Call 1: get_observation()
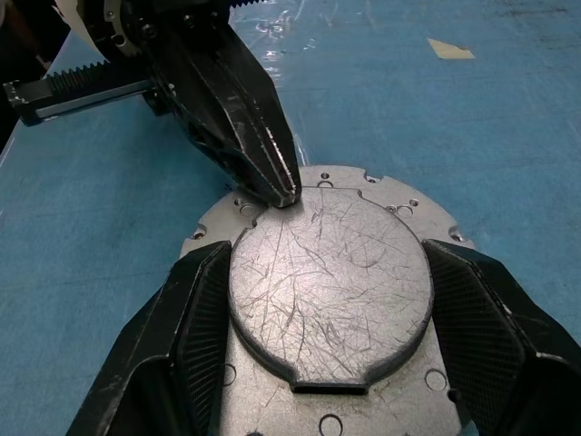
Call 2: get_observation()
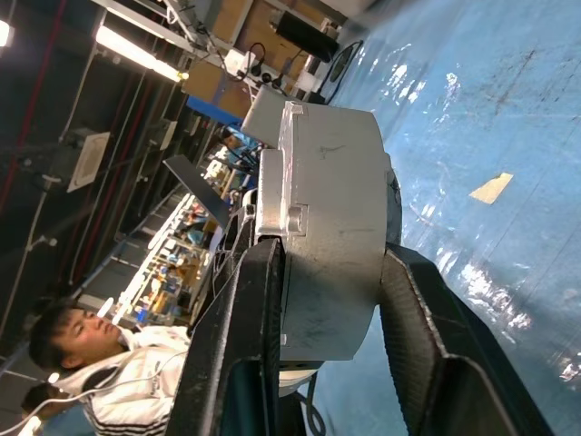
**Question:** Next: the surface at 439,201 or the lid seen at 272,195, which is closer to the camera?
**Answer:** The lid seen at 272,195.

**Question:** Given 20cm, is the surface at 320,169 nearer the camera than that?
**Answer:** Yep.

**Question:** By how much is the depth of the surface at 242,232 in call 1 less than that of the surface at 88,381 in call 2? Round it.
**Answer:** 88cm.

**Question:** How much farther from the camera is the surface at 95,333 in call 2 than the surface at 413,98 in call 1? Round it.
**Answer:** 82cm.

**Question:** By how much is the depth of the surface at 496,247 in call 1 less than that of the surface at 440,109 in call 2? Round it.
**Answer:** 20cm.

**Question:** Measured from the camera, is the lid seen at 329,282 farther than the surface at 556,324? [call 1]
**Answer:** Yep.

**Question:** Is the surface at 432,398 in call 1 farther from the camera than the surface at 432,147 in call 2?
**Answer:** Nope.

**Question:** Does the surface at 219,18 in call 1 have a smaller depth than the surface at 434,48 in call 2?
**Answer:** Yep.

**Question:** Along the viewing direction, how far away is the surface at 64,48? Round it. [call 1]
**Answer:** 23cm.

